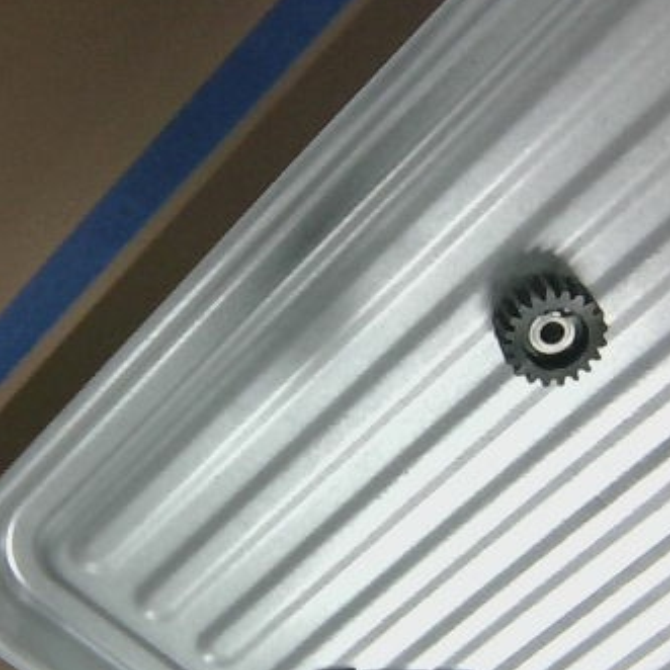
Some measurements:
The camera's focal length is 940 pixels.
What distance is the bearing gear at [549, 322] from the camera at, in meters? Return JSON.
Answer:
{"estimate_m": 0.193}
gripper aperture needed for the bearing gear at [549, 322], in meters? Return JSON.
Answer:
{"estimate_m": 0.021}
